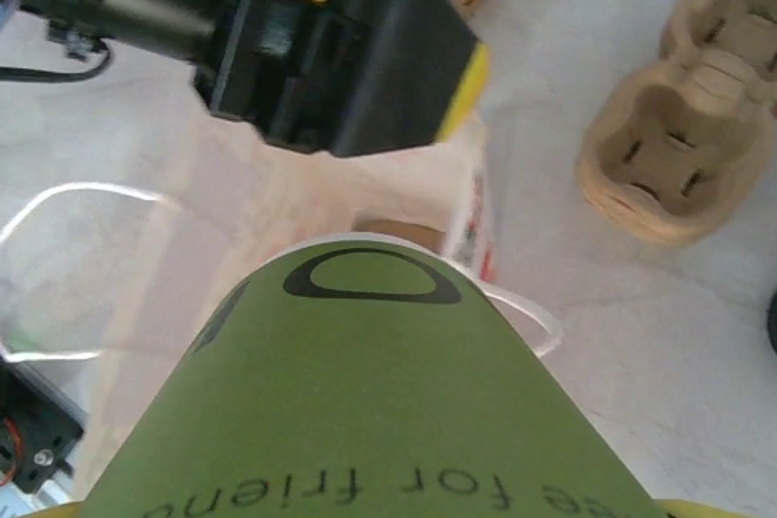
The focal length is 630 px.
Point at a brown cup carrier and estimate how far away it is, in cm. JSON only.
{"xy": [769, 13], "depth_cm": 44.1}
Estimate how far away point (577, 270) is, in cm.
48.2
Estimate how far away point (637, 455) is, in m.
0.448
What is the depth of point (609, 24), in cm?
51.7
